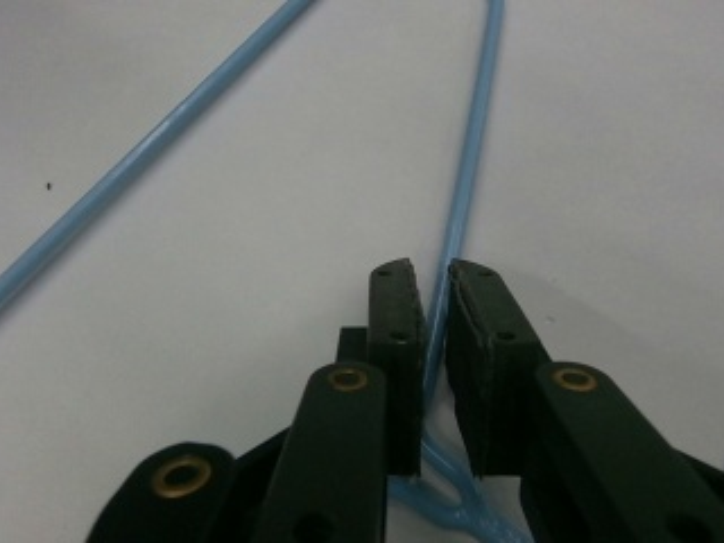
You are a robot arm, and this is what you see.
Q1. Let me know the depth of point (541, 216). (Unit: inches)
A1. 5 in

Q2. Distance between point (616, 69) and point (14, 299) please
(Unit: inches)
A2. 7 in

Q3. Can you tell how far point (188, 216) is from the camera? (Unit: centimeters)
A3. 13 cm

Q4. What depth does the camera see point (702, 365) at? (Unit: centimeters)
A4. 10 cm

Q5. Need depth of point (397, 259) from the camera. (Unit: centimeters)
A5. 11 cm

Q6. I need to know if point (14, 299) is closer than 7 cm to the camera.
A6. nope

